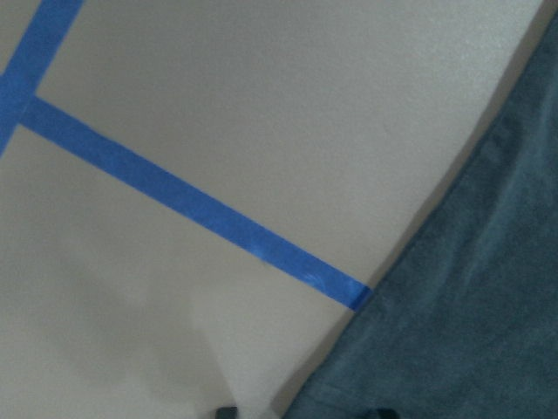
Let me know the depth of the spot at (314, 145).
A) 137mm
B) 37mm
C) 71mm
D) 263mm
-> A
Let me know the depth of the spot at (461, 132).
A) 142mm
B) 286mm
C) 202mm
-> A
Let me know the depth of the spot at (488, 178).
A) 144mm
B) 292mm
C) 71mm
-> A
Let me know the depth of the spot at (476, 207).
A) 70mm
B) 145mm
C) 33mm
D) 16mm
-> B
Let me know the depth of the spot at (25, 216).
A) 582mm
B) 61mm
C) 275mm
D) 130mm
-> D
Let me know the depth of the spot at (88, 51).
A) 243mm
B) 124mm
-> B
